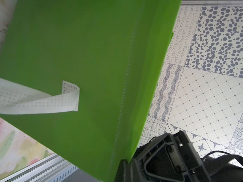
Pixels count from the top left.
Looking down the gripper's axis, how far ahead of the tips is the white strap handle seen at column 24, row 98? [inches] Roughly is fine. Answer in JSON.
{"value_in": 1}
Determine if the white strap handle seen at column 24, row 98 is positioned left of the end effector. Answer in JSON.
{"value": true}
